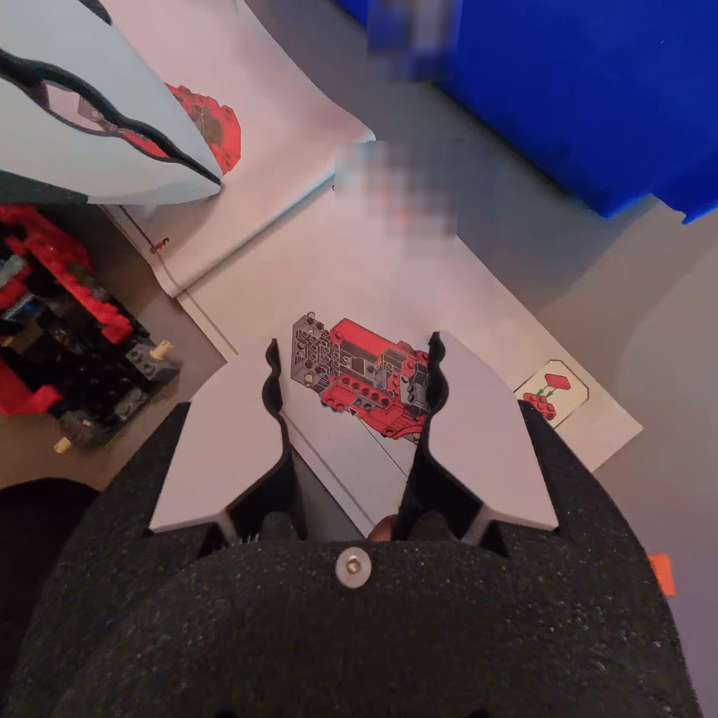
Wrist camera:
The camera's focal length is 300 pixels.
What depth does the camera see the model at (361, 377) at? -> Looking through the camera, the model at (361, 377) is about 144 mm away.
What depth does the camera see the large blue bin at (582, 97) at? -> Looking through the camera, the large blue bin at (582, 97) is about 112 mm away.
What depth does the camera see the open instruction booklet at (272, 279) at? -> Looking through the camera, the open instruction booklet at (272, 279) is about 149 mm away.
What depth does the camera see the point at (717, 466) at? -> Looking through the camera, the point at (717, 466) is about 137 mm away.
